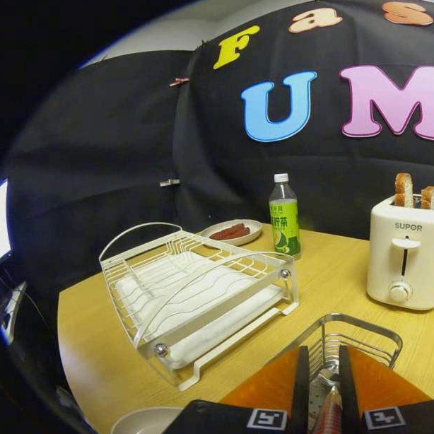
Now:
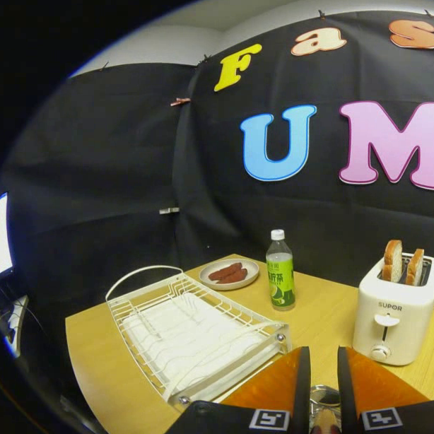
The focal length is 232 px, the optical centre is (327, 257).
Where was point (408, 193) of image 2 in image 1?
[413, 145]
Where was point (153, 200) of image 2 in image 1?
[154, 173]
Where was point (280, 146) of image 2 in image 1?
[282, 109]
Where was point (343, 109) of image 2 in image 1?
[343, 73]
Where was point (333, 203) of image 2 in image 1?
[337, 157]
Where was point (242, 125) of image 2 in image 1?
[243, 94]
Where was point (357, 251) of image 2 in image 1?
[364, 202]
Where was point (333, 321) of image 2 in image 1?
[342, 270]
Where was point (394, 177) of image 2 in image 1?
[397, 129]
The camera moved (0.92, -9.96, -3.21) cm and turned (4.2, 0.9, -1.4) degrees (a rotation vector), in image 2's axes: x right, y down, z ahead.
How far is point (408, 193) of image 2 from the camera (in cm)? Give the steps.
Same point in image 1: (413, 145)
Lens distortion: too large to triangulate
Depth ~ 56.3 cm
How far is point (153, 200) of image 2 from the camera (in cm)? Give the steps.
Same point in image 1: (154, 173)
Lens distortion: too large to triangulate
Depth ~ 83.8 cm
